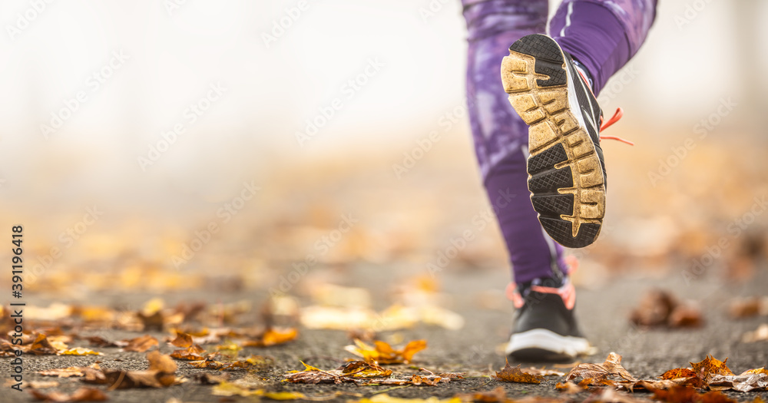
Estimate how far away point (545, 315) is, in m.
4.454
